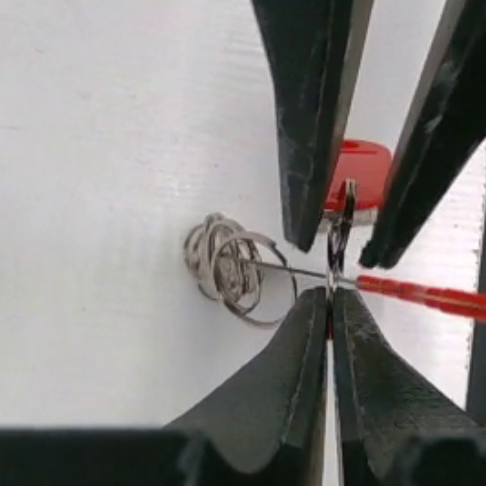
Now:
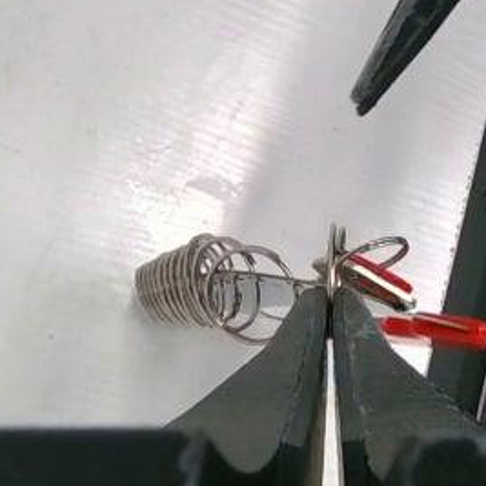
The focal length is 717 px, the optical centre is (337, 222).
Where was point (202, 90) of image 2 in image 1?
[192, 26]
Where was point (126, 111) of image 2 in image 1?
[117, 66]
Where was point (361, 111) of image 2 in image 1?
moved
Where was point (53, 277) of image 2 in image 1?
[77, 250]
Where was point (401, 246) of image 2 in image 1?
hidden
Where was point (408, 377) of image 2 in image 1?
on the gripper
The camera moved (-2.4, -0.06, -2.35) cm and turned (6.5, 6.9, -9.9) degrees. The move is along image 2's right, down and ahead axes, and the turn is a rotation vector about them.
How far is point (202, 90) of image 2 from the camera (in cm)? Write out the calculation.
In image 1: (192, 26)
Lens distortion: small
Without the rotation = (192, 26) rotated by (-6.5, -6.9, 9.9) degrees = (134, 77)
Shift in x = 134 - 202 = -68 px
Pixels from centre = 134 - 337 = -203 px
Depth = (focal length · move right - pixels from centre · move ahead) / shift = (717 · (-2.4) - (-203) · (-2.35)) / (-68) = (-1720.8 - 477.05) / (-68) = -2197.85 / (-68) = 32.3 cm
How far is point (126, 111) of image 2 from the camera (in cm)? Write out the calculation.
In image 1: (117, 66)
Lens distortion: small
Without the rotation = (117, 66) rotated by (-6.5, -6.9, 9.9) degrees = (49, 101)
Shift in x = 49 - 126 = -77 px
Pixels from centre = 49 - 337 = -288 px
Depth = (focal length · move right - pixels from centre · move ahead) / shift = (717 · (-2.4) - (-288) · (-2.35)) / (-77) = (-1720.8 - 676.8) / (-77) = -2397.6 / (-77) = 31.1 cm
